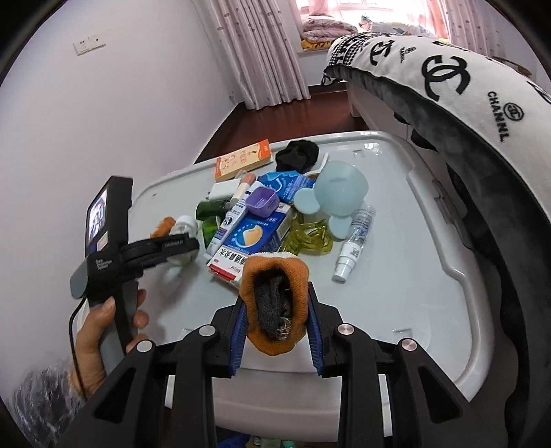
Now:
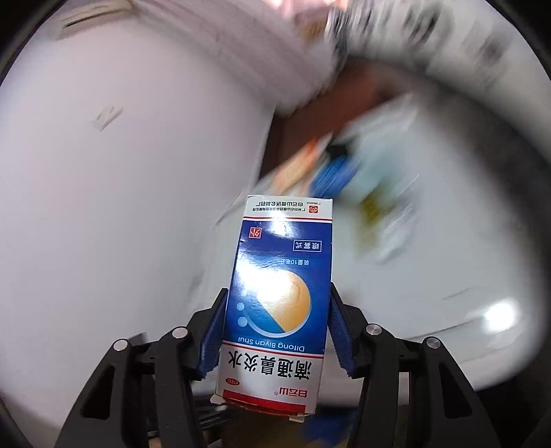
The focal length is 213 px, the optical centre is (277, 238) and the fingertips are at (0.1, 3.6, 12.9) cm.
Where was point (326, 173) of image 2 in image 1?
[280, 176]
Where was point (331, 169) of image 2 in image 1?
[286, 174]
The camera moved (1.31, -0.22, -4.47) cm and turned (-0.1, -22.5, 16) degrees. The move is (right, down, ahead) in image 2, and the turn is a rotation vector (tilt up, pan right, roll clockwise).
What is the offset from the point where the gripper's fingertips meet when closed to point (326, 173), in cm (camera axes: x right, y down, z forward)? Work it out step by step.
In image 1: (280, 176)
Lens distortion: too large to triangulate
Depth ≈ 31.7 cm
Right of the camera ≈ 7.7 cm
Down from the camera ≈ -10.1 cm
From the fingertips = (right, down, depth) − fingertips = (7.7, -10.1, 31.7) − (0.1, 3.6, 12.9) = (7.6, -13.7, 18.8) cm
If I closed now, would that point be between the fingertips? no
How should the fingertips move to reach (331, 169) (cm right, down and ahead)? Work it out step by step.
In image 1: (286, 174)
Lens distortion: too large to triangulate
Depth ≈ 31.2 cm
Right of the camera ≈ 8.4 cm
Down from the camera ≈ -10.6 cm
From the fingertips = (right, down, depth) − fingertips = (8.4, -10.6, 31.2) − (0.1, 3.6, 12.9) = (8.3, -14.2, 18.3) cm
If I closed now, would that point be between the fingertips? no
